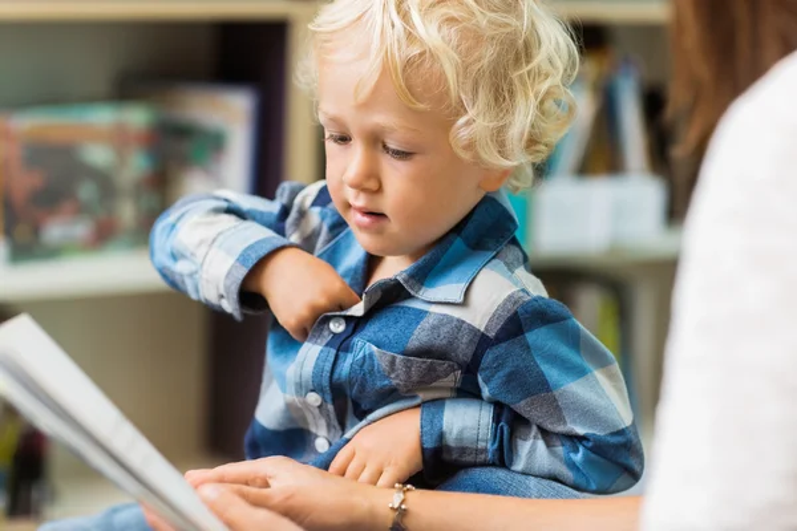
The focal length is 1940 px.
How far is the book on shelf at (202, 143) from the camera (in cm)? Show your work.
Endpoints: (128, 93), (258, 94)
Real span ≈ 16.9 cm
Apparent span = √((258 - 128)² + (94 - 93)²) = 130 px
Depth = focal length × real span / apparent span = 1940 × 16.9 / 130 = 252.2 cm
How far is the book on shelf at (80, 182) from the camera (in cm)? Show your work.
Endpoints: (0, 182), (160, 182)
Real span ≈ 19.7 cm
Apparent span = 160 - 0 = 160 px
Depth = focal length × real span / apparent span = 1940 × 19.7 / 160 = 238.9 cm
